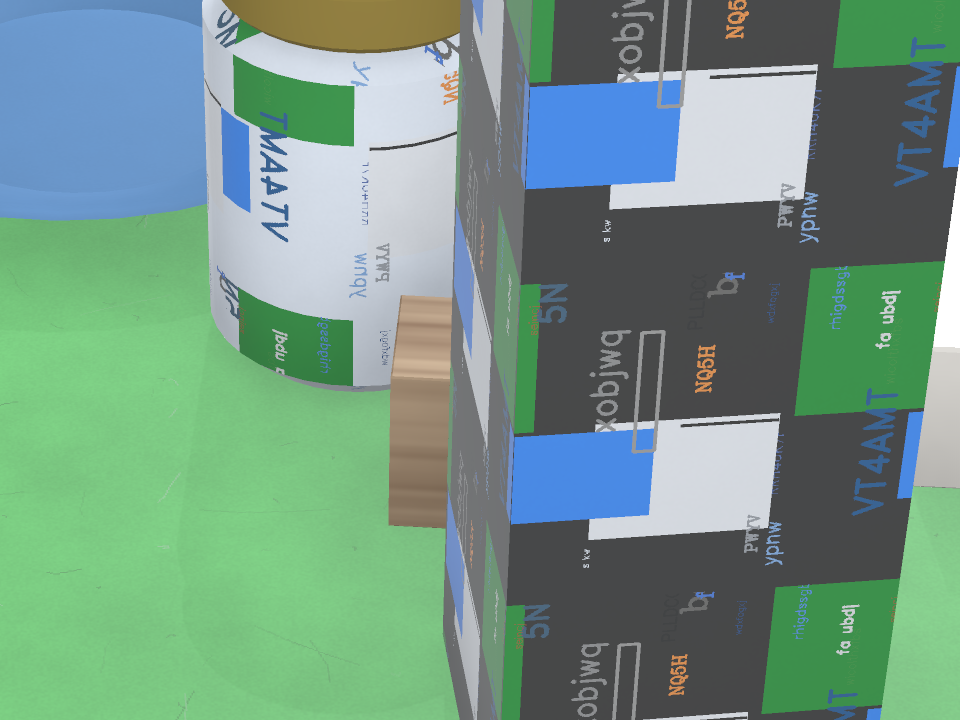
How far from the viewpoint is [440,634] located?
609 mm

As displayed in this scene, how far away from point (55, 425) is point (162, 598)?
0.208 ft

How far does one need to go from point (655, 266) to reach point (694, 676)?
0.087 m

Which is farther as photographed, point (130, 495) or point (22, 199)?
point (22, 199)

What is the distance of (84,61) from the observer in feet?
2.555

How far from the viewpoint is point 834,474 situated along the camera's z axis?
1.655 ft

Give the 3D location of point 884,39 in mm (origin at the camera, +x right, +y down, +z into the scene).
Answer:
(60, -48, 456)

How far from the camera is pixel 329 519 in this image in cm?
63.7

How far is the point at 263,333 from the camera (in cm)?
66.5

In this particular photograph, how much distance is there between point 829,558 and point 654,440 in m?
0.042

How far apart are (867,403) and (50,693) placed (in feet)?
0.602

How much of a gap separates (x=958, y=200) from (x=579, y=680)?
198mm

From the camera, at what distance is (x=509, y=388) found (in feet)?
1.615

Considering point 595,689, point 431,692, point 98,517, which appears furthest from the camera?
point 98,517

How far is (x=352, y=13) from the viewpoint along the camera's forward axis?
614 mm

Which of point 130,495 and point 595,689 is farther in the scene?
point 130,495

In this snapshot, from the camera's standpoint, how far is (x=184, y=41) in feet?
2.586

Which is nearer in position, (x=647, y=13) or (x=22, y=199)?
(x=647, y=13)

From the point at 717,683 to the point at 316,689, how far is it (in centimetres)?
9.9

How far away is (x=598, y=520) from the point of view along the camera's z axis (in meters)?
0.503

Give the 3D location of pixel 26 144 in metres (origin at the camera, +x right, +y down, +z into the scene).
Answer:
(-0.111, -0.053, 0.746)

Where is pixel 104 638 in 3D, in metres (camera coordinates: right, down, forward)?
(-0.074, 0.055, 0.605)

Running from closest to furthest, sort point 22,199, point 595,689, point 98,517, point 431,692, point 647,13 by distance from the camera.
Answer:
point 647,13, point 595,689, point 431,692, point 98,517, point 22,199
